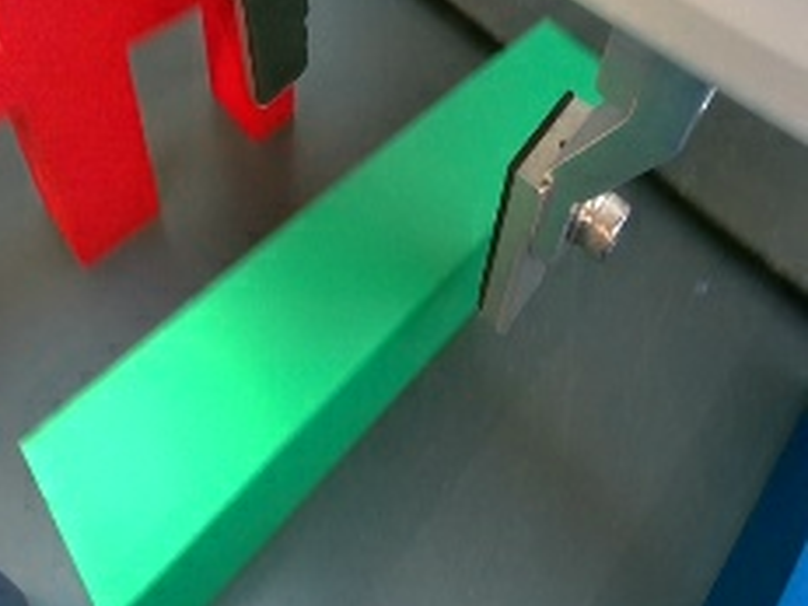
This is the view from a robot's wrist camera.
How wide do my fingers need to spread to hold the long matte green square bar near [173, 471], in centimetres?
About 5.4 centimetres across.
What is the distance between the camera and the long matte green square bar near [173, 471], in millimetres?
I'd say 116 millimetres.
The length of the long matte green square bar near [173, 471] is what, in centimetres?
I'd guess 19.8 centimetres.
